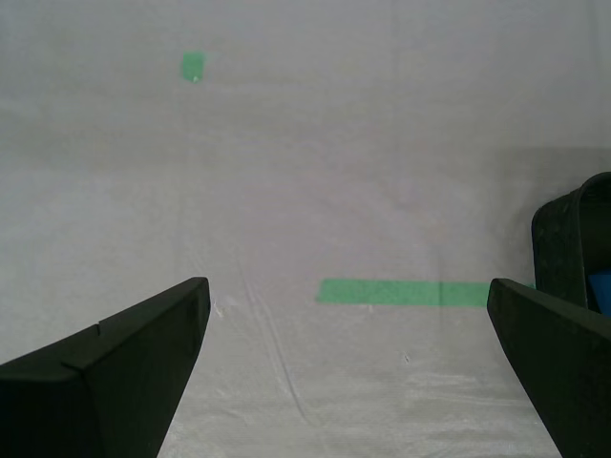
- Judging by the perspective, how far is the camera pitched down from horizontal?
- about 82°
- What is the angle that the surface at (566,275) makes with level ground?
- about 85°
